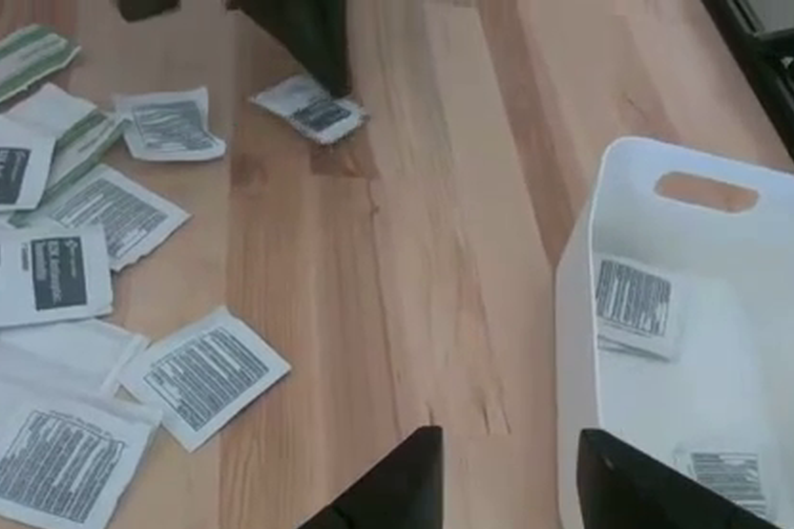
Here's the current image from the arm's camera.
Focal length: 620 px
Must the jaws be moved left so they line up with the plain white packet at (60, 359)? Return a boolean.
True
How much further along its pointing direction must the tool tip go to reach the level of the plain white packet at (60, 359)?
The plain white packet at (60, 359): 14.8 cm.
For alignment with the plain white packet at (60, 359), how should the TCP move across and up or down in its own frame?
Go 18.3 cm left and 4.4 cm down.
